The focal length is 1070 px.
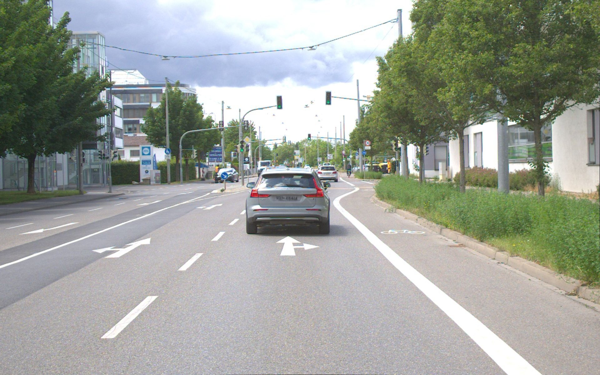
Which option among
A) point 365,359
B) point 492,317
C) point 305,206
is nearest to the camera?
point 365,359

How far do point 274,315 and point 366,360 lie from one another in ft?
7.99

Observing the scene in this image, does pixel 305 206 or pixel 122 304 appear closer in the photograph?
pixel 122 304

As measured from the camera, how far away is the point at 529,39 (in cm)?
2128

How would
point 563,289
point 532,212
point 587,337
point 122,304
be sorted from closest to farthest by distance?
point 587,337 < point 122,304 < point 563,289 < point 532,212

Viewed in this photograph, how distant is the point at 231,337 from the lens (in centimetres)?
931

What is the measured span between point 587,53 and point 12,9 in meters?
37.5

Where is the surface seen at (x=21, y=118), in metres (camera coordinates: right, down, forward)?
(-12.86, -2.99, 49.72)

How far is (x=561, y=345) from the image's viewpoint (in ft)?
29.1

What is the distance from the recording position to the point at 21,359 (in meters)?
8.33

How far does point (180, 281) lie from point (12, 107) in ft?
127

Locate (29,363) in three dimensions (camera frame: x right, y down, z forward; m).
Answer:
(-2.07, 1.38, 8.26)

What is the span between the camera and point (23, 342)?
359 inches

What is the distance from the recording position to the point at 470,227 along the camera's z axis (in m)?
21.7

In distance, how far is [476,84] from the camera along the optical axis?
73.8 ft

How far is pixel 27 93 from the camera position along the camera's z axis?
4999 cm

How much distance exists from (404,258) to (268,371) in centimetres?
907

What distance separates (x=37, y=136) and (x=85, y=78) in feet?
15.8

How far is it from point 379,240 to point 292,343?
39.0 ft

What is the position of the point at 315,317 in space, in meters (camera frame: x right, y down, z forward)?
(0.17, 1.31, 10.56)

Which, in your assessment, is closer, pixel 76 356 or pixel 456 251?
pixel 76 356

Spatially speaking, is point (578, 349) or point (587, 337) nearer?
point (578, 349)

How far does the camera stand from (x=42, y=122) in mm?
56896
